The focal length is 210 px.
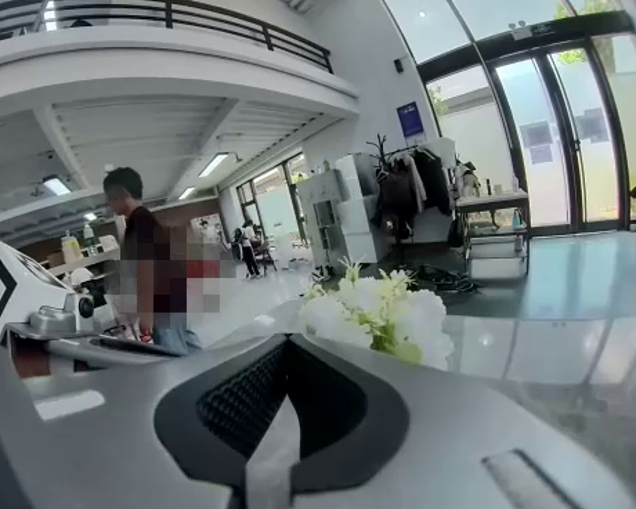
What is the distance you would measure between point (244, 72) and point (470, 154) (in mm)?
3020

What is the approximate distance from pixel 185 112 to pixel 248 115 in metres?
0.961

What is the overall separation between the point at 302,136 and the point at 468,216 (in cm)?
322.3

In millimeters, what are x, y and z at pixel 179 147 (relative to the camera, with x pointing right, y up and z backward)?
(-2265, 1748, -2723)

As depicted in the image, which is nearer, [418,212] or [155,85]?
[155,85]

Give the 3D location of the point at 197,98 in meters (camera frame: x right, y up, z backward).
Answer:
(-1.362, 1.787, -1.782)

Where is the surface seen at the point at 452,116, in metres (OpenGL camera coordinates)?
(1.983, 1.890, -2.394)

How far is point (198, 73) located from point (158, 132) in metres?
1.487

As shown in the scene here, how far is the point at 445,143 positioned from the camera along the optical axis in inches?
89.28

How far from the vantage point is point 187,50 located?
3.401 feet

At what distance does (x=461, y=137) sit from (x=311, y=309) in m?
3.476

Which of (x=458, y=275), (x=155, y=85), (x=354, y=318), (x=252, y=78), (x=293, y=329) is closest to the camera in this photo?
(x=354, y=318)

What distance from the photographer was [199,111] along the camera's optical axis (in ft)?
6.722

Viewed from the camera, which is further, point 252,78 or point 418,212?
point 418,212

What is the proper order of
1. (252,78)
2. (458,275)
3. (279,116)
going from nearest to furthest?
1. (252,78)
2. (458,275)
3. (279,116)

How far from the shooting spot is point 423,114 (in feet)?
7.817

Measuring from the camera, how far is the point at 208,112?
7.039 ft

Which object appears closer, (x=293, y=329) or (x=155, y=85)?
(x=293, y=329)

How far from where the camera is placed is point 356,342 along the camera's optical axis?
0.152 metres

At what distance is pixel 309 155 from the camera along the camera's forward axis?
3913 millimetres

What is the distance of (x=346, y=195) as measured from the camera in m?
3.348

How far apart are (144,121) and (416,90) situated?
141.84 inches

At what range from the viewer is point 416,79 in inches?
87.51
